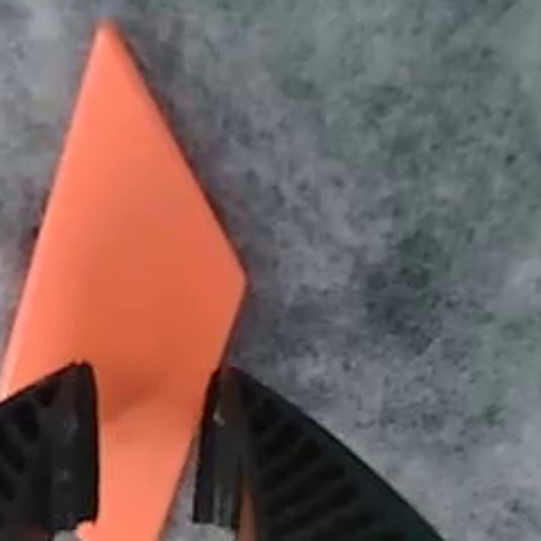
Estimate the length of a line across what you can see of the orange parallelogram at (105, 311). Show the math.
Real span ≈ 2.6 cm
Edges: (23, 288), (226, 345)
Span in pixels = √((226 - 23)² + (345 - 288)²) = 211 px
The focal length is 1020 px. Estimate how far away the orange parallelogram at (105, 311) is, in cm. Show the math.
Depth = focal length × real span / span in pixels = 1020 × 2.6 / 211 = 12.6 cm
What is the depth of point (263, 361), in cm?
13.7
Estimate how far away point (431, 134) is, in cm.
12.7
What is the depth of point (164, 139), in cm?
12.1
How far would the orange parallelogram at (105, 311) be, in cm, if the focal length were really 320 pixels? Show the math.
Depth = focal length × real span / span in pixels = 320 × 2.6 / 211 = 3.9 cm
